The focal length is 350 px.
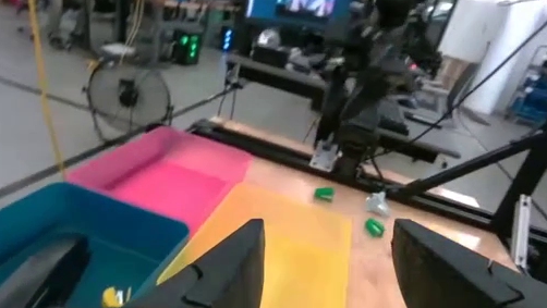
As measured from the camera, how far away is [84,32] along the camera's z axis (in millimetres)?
4202

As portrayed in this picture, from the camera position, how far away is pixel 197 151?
2.245ft

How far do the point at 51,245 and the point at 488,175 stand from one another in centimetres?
387.6

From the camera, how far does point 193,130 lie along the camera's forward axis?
0.836 m

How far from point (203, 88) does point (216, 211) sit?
3.761 meters

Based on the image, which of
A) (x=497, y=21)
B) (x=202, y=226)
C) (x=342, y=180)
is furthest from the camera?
(x=497, y=21)

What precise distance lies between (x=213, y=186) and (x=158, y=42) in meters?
4.131

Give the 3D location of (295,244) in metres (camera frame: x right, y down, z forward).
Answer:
(0.035, 0.142, 0.548)

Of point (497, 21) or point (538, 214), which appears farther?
point (497, 21)

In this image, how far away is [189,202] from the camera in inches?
23.06

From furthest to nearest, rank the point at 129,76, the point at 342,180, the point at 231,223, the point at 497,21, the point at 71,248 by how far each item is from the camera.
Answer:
1. the point at 497,21
2. the point at 129,76
3. the point at 342,180
4. the point at 231,223
5. the point at 71,248

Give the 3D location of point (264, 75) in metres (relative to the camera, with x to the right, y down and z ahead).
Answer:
(-0.028, -0.248, 1.134)

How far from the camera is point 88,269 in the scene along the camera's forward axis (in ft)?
1.360

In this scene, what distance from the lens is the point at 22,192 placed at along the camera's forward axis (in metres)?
1.879

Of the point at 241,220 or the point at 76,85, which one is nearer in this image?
the point at 241,220

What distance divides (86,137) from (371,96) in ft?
8.323

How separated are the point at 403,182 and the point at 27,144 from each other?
238.3 centimetres

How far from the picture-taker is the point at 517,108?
481.0 cm

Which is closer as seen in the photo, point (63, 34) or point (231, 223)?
point (231, 223)

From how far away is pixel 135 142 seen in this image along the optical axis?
1.986 ft

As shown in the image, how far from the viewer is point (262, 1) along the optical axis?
1.056 m

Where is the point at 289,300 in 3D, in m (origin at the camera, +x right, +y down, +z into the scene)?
(0.020, 0.186, 0.438)

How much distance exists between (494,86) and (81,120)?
496.8 cm
